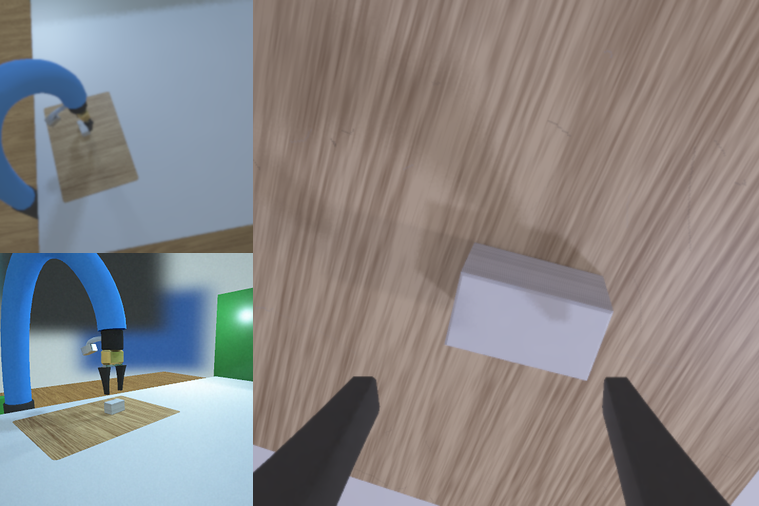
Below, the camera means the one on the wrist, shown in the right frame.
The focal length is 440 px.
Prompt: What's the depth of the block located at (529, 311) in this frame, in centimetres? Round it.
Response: 15 cm.

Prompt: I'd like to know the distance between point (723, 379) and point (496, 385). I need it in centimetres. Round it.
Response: 10 cm.

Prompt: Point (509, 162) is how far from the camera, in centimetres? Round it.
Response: 17 cm.

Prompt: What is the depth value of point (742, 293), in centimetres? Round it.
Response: 18 cm.

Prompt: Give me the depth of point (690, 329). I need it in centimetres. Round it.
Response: 19 cm.

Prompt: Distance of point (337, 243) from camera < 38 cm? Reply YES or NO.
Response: YES.

